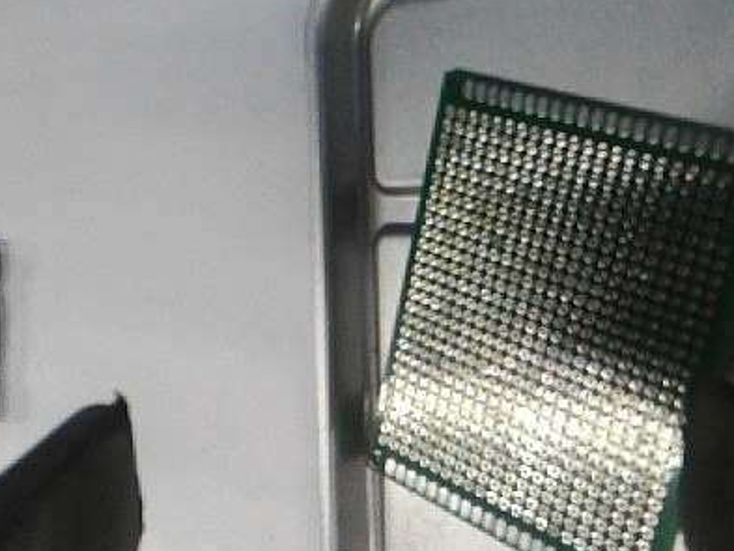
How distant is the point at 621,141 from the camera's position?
0.146 metres

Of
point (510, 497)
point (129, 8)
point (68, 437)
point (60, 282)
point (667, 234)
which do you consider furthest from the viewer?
point (60, 282)

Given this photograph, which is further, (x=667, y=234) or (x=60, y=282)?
(x=60, y=282)

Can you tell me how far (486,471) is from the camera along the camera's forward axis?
0.552 feet

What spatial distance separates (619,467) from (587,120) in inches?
2.25

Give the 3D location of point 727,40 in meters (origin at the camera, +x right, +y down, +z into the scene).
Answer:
(0.054, -0.035, 0.135)

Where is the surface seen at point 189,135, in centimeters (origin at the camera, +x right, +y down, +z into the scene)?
(-4.2, -3.3, 21.5)

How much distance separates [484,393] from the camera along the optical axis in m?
0.167

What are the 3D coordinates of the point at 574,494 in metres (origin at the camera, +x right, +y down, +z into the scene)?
(0.035, 0.037, 0.158)

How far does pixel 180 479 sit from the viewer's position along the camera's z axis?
229mm

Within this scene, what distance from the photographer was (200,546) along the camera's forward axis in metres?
0.227

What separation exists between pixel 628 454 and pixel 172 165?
0.125 meters

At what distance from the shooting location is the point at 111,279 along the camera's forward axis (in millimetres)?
239

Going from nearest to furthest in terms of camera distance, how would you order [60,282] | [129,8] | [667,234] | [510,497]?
1. [667,234]
2. [510,497]
3. [129,8]
4. [60,282]

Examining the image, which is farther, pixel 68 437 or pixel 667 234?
pixel 667 234

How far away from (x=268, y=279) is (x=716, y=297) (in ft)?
0.325

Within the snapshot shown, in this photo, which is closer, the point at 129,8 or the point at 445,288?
the point at 445,288

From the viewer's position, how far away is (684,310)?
0.468 ft

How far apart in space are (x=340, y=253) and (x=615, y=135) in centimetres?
6.0

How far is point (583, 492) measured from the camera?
0.515ft

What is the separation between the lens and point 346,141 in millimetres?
179

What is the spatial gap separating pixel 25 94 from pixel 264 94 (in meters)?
0.091

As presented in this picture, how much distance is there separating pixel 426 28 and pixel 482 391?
2.64 inches
